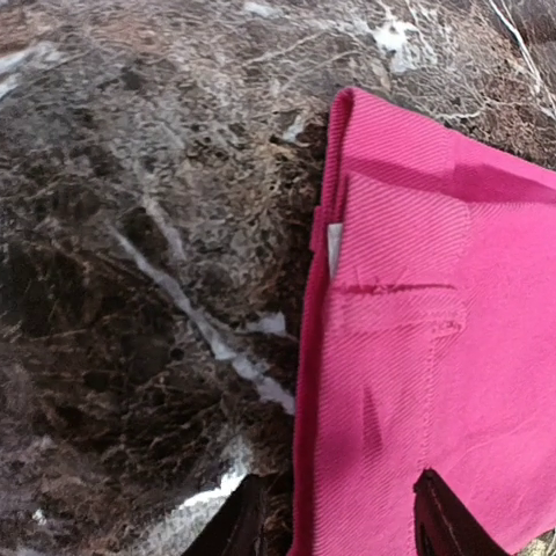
- How far would the fingers have to move in a straight line to touch the magenta-pink garment at column 474, row 330 (centimeters)? Answer in a sentence.
- The distance separating the magenta-pink garment at column 474, row 330 from the fingertips is 7.8 centimeters.
